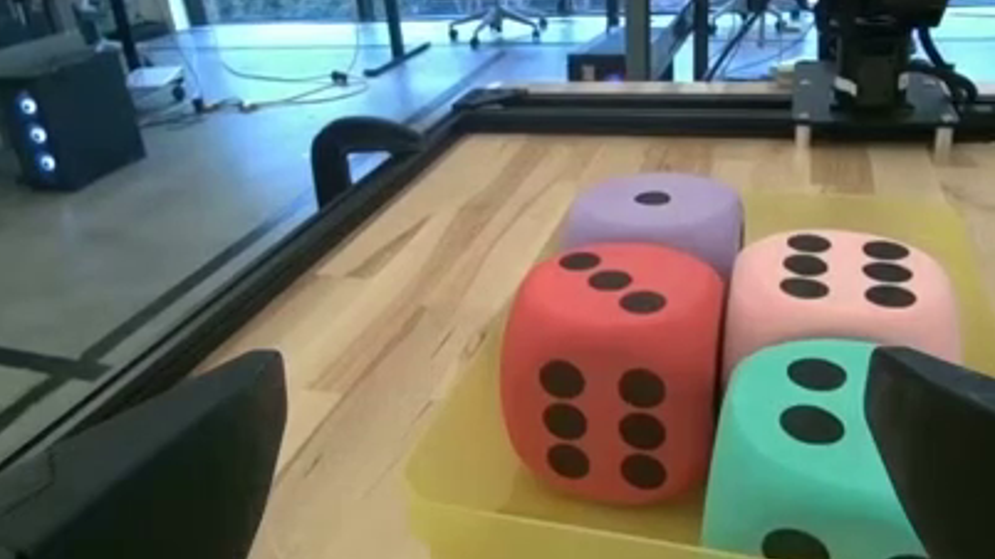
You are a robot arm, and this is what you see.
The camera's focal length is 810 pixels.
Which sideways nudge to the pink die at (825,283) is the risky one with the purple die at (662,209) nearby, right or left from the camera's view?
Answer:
Left
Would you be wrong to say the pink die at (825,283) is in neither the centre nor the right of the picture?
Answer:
Yes
